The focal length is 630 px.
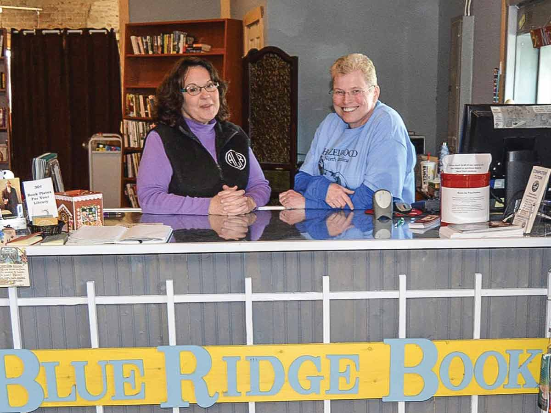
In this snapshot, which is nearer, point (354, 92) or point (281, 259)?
point (281, 259)

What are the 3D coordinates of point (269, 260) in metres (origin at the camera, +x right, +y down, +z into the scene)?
(-0.02, 0.18, 2.12)

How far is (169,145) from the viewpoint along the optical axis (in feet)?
9.24

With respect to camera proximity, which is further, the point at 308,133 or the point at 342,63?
the point at 308,133

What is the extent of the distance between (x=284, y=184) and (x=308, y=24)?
1.36 metres

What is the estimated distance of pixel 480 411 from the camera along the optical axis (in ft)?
7.28

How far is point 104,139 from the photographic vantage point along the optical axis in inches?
262

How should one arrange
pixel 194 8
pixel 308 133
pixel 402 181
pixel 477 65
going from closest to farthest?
pixel 402 181 < pixel 477 65 < pixel 308 133 < pixel 194 8

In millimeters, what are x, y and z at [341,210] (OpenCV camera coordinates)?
(288, 19, 2719)

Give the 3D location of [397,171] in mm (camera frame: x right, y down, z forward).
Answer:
(521, -150, 2676)

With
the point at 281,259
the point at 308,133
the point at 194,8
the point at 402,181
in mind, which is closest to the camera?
the point at 281,259

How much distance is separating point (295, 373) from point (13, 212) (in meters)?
1.17

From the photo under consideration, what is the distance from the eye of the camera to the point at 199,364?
2105 mm

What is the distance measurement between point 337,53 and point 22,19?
540 cm

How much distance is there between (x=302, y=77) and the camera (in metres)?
5.29

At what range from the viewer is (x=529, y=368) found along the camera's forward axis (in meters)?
2.16

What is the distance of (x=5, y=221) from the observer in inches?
88.4

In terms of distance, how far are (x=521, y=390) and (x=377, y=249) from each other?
71 cm

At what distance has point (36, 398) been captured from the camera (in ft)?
6.94

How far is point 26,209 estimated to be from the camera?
7.80 feet

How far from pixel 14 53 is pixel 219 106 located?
5.43 metres

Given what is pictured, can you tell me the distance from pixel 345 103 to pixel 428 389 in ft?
4.23

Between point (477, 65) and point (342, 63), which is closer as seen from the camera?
point (342, 63)
